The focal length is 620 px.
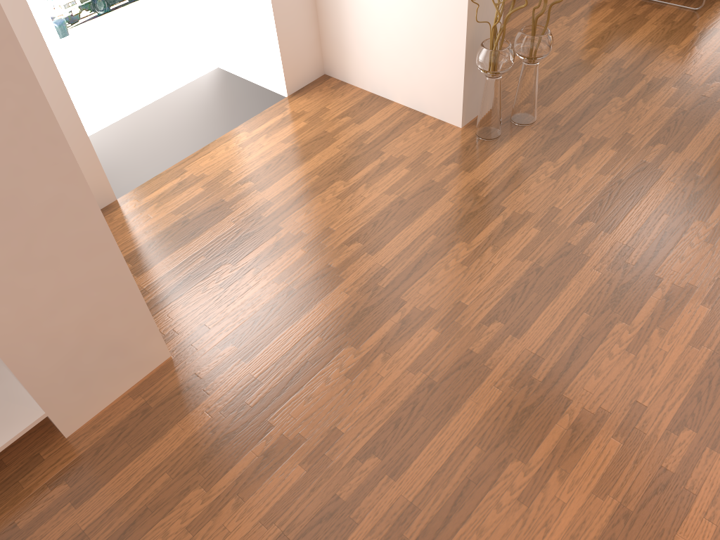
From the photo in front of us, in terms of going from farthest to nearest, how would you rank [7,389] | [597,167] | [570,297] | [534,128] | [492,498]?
[534,128] > [597,167] > [570,297] > [7,389] > [492,498]

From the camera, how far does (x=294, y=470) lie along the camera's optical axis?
224cm

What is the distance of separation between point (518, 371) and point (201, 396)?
49.8 inches

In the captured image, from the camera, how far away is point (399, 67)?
372 centimetres

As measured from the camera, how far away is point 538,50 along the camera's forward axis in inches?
129

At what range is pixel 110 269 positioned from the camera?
2202mm

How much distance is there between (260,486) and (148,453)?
464mm

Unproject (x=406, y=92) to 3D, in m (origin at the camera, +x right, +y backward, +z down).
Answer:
(0.28, -3.80, -1.08)

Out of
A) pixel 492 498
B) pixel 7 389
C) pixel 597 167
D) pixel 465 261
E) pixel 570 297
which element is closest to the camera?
pixel 492 498

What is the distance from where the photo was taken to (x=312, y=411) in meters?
2.40

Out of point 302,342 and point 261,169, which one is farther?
point 261,169

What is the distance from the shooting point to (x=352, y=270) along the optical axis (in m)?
2.92

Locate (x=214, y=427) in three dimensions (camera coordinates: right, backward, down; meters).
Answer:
(-0.56, -2.39, 0.60)

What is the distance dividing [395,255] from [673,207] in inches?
54.9

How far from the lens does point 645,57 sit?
13.4 feet

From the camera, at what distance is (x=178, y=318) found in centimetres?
279

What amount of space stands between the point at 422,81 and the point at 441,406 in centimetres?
207

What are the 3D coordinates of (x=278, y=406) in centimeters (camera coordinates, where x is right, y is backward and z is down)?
(-32, -243, 53)

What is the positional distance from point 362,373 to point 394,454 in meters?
0.38

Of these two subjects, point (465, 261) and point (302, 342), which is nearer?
point (302, 342)

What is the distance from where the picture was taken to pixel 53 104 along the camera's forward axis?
293 cm

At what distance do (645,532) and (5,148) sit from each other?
7.42ft
